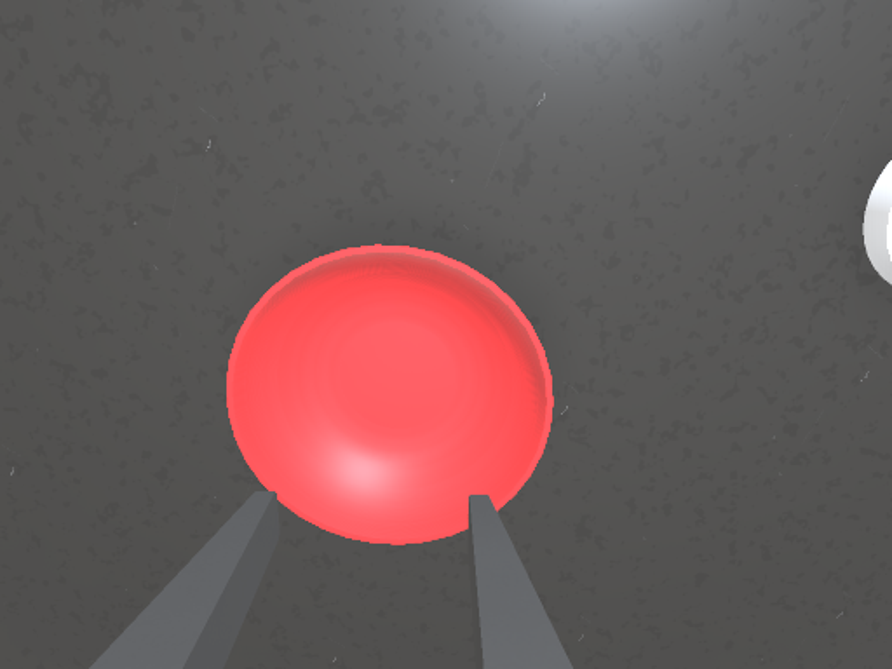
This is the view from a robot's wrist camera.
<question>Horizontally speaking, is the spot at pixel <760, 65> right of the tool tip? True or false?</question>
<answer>True</answer>
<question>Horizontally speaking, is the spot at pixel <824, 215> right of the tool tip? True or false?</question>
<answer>True</answer>
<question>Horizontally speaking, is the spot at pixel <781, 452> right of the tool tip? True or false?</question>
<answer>True</answer>
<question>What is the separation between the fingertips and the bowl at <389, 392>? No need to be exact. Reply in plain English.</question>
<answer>Straight-line range from the fingertips to the bowl at <389, 392>: 0.18 metres.</answer>
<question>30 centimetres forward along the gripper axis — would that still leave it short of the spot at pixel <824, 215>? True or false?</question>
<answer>False</answer>
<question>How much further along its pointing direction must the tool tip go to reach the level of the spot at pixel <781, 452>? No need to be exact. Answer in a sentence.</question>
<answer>The forward distance from the fingertips along the gripper's axis to the spot at pixel <781, 452> is 0.17 metres.</answer>
